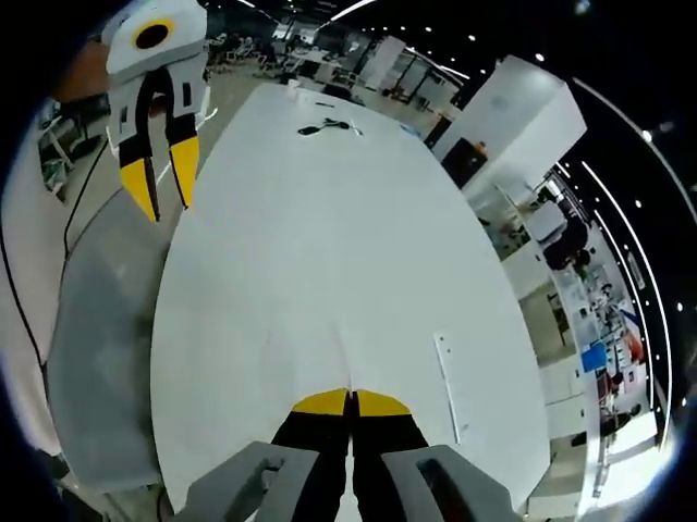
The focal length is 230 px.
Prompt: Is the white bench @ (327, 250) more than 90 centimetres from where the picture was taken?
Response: No

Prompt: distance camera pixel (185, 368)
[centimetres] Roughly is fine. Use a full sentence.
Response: Looking through the camera, pixel (185, 368) is about 27 centimetres away.

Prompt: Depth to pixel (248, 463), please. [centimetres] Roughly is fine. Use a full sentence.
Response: The z-distance from the camera to pixel (248, 463) is 4 centimetres.

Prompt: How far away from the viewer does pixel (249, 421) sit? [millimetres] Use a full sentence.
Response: Pixel (249, 421) is at a depth of 271 millimetres.

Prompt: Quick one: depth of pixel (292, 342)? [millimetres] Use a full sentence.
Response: The z-distance from the camera to pixel (292, 342) is 367 millimetres.

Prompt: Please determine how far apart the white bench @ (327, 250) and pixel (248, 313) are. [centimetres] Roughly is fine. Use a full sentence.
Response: Pixel (248, 313) lies at a distance from the white bench @ (327, 250) of about 22 centimetres.

